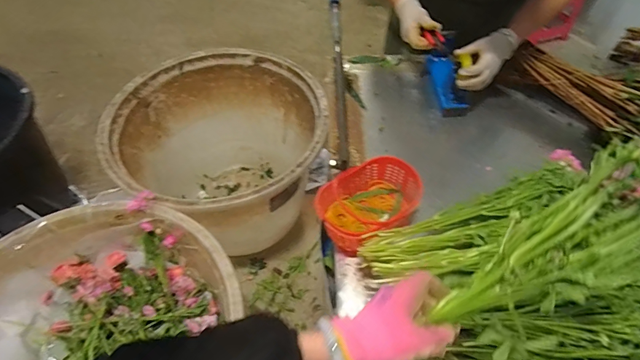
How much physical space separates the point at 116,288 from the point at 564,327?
1.13 metres

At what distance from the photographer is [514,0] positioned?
0.97 m

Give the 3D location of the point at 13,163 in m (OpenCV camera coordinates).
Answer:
(-1.256, -0.069, 1.568)

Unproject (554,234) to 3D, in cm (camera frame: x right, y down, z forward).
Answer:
(22.3, 5.2, 36.4)

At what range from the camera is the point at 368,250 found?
0.64 m

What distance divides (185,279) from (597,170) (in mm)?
1054

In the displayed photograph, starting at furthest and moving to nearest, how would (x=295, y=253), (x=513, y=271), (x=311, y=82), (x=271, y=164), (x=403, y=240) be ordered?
(x=271, y=164) > (x=295, y=253) > (x=311, y=82) > (x=403, y=240) > (x=513, y=271)

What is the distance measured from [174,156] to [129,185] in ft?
2.02

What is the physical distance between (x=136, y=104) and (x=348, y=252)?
1048 millimetres

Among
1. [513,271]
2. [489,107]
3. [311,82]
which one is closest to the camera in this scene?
[513,271]

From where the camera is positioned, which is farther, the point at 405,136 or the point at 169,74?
the point at 169,74

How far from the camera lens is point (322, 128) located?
1230mm

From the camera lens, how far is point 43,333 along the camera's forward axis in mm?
1090

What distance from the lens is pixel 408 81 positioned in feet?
3.34

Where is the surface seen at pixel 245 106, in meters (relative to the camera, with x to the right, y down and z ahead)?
(-0.321, -0.318, 1.659)

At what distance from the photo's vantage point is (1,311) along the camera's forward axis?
103.7 centimetres

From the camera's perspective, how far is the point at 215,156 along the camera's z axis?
1796mm

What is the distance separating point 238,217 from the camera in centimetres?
122.0

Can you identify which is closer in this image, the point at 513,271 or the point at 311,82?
the point at 513,271

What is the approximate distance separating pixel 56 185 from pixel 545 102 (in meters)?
1.96

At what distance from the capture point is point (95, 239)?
3.636 ft

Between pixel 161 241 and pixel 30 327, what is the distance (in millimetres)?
447

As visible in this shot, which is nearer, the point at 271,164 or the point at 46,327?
the point at 46,327
